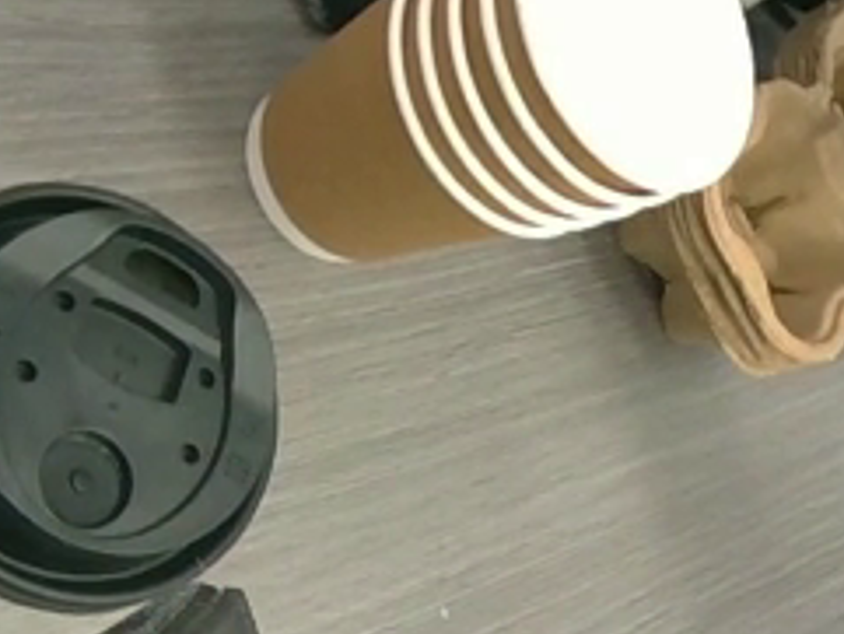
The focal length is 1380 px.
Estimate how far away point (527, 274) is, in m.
0.521
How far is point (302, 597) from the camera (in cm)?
42.5
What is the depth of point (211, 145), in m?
0.424
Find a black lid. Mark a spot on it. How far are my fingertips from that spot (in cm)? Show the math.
Where the fingertips would meet: at (592, 614), depth ≈ 14.9 cm
Black lid: at (64, 383), depth ≈ 26.8 cm
Forward = object depth - fingertip depth = 26.8 - 14.9 = 11.9 cm
Right of the fingertips ≈ -10.6 cm
Down from the fingertips ≈ -3.0 cm
Straight-line distance = √(forward² + right² + down²) = √(11.9² + (-10.6)² + (-3.0)²) = 16.2 cm
